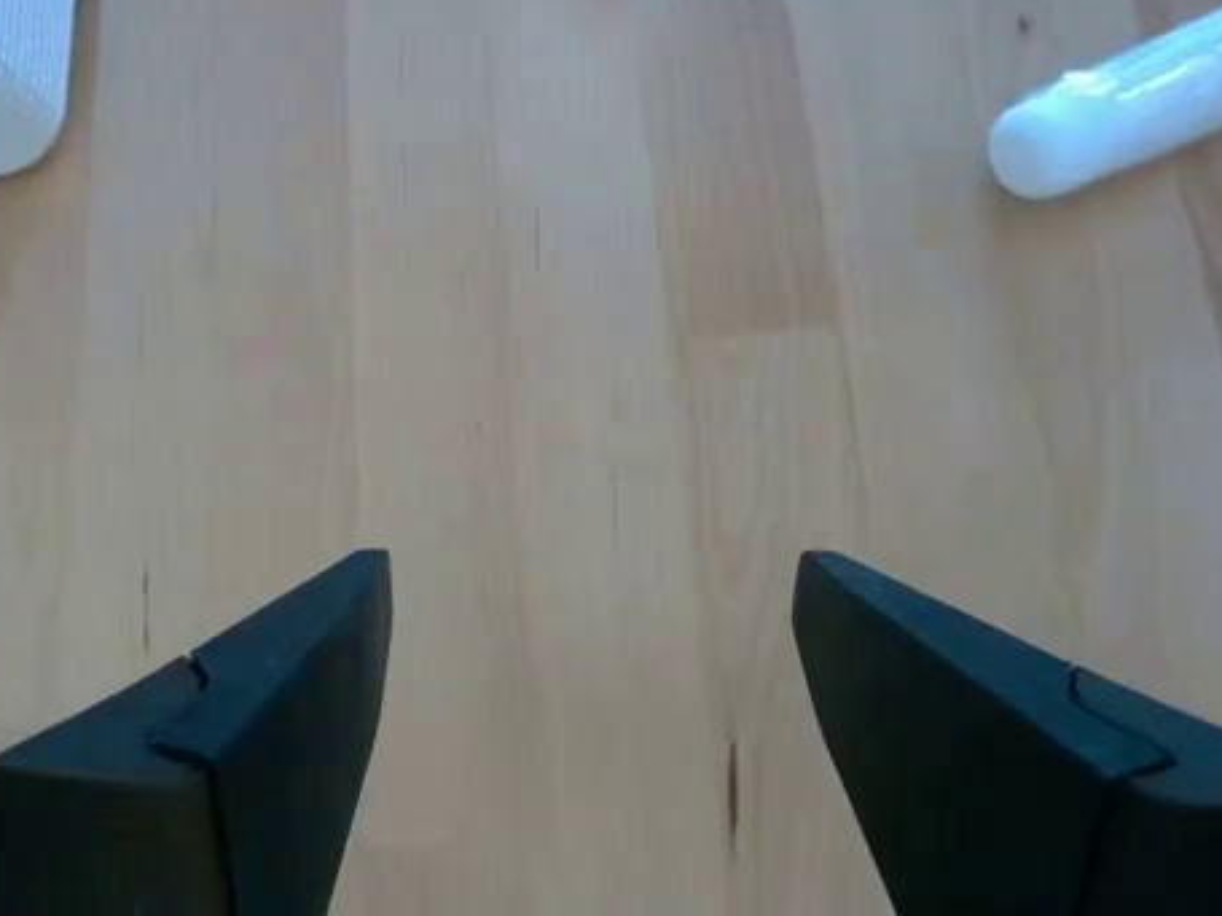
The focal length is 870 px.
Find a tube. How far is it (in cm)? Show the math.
Position in the image: (1161, 89)
Opposite edges: (1145, 42), (1188, 140)
Apparent span = sqrt((1188 - 1145)**2 + (140 - 42)**2) = 107 px
Actual span ~ 2.9 cm
Distance from the camera = focal length * actual span / apparent span = 870 * 2.9 / 107 = 23.6 cm
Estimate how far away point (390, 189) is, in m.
0.280
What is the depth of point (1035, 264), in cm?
24.4
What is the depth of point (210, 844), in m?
0.061
